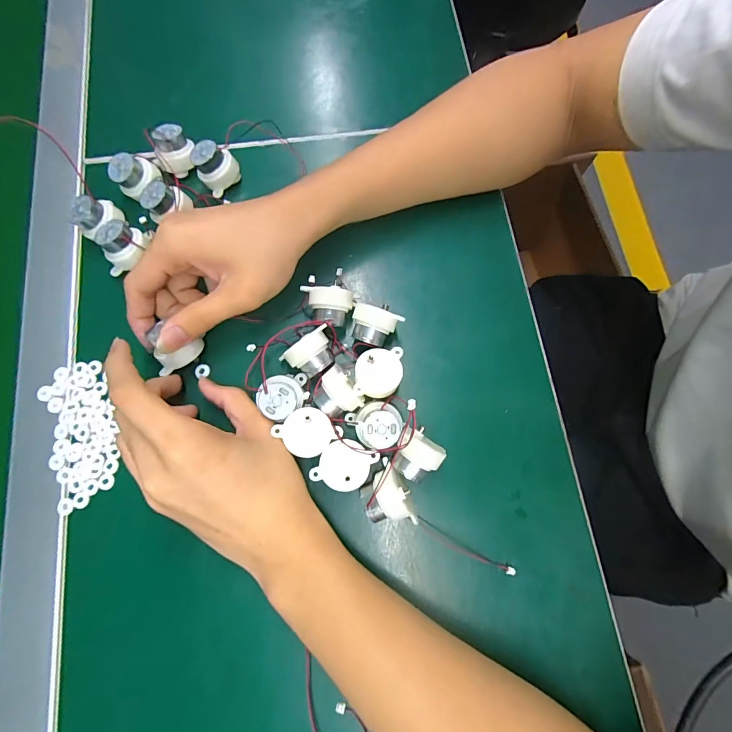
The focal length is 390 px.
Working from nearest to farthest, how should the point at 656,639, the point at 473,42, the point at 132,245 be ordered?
the point at 132,245 → the point at 656,639 → the point at 473,42

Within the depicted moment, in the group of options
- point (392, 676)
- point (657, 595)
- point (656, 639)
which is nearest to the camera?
point (392, 676)

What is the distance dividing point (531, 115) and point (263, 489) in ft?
1.039

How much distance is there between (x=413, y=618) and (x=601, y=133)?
1.180ft

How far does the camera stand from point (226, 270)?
254mm

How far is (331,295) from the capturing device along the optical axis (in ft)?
0.899

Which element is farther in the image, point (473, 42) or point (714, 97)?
point (473, 42)

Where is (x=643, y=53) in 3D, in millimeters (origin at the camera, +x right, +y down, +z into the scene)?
(173, -194, 243)

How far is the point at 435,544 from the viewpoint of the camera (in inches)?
10.26

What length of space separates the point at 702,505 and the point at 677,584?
0.520 ft

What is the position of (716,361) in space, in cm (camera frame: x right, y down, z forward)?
(26.4, -0.3, 29.5)

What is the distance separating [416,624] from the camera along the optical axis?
8.63 inches

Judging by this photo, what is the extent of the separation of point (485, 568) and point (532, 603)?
3.5 centimetres

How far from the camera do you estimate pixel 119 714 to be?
28.4cm

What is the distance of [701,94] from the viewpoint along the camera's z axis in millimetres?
226

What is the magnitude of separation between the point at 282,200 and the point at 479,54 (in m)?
0.833

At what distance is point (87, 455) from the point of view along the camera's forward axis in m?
0.270

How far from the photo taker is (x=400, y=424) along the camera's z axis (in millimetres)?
253

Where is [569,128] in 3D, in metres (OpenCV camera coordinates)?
(0.153, -0.179, 0.295)

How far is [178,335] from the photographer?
254 millimetres

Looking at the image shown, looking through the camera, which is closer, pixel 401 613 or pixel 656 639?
pixel 401 613

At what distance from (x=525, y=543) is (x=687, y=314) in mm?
303
